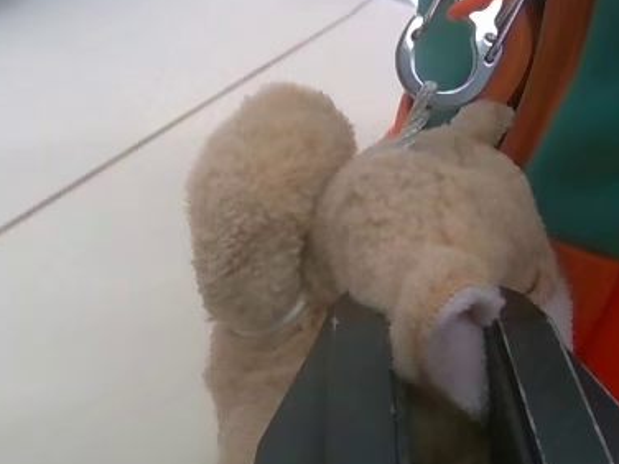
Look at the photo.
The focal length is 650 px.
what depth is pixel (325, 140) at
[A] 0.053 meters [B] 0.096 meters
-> [B]
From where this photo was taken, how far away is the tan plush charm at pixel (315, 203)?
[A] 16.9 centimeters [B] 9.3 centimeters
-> [B]
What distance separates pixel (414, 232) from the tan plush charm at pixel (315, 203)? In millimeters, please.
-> 18 millimeters.
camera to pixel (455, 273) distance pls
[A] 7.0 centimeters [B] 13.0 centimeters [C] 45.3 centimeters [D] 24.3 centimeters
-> [A]
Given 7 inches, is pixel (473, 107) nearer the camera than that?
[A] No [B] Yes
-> [B]
